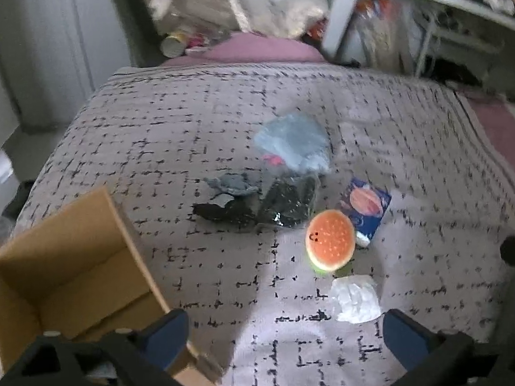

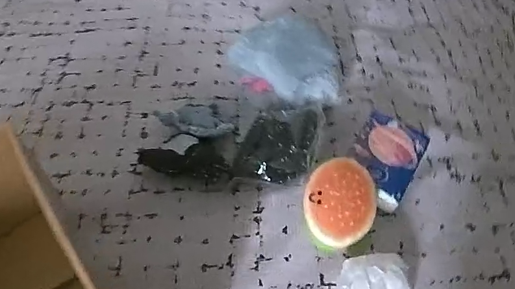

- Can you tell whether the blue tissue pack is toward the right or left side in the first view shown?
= right
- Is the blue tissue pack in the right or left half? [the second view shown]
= right
